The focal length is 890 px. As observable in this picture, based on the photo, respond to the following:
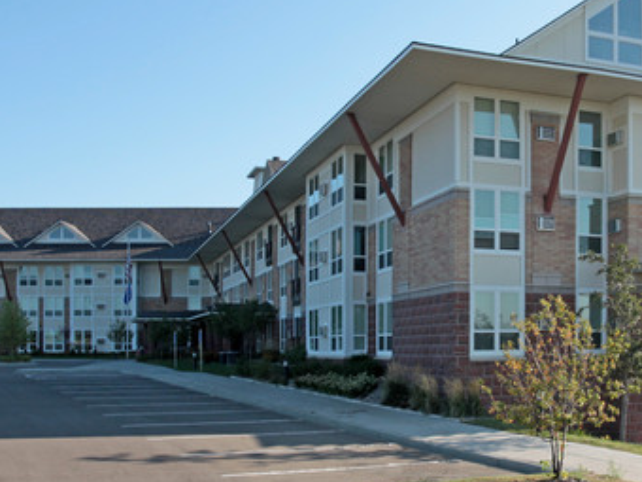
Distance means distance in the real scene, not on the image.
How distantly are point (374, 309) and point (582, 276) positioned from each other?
8.31 metres

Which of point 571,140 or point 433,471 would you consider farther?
point 571,140

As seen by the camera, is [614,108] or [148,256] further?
[148,256]

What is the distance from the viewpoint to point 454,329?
23.5m

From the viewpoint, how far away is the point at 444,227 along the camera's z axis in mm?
24462

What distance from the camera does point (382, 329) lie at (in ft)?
97.7

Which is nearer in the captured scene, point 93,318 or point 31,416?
point 31,416

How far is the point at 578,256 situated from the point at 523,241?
5.95ft

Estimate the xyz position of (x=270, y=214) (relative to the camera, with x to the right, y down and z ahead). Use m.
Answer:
(-2.57, -1.37, 46.61)

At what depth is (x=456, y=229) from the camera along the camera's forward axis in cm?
2379

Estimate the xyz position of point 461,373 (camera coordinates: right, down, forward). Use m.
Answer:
(3.70, 3.48, 23.22)

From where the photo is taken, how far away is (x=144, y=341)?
7334 centimetres

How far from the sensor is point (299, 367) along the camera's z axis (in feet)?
110

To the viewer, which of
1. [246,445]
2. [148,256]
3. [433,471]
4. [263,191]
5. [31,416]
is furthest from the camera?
[148,256]

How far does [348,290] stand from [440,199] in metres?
7.64

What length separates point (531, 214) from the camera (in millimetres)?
24587

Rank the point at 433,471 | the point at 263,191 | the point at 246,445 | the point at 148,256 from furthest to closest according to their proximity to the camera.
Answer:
the point at 148,256 > the point at 263,191 > the point at 246,445 > the point at 433,471

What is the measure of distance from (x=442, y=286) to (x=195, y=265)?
53878mm

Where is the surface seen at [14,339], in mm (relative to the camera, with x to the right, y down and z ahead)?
(-20850, 6706, 62374)

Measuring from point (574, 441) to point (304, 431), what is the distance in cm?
579

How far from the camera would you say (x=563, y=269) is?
24763 millimetres

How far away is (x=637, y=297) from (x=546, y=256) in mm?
3702

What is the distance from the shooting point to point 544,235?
24.7 meters
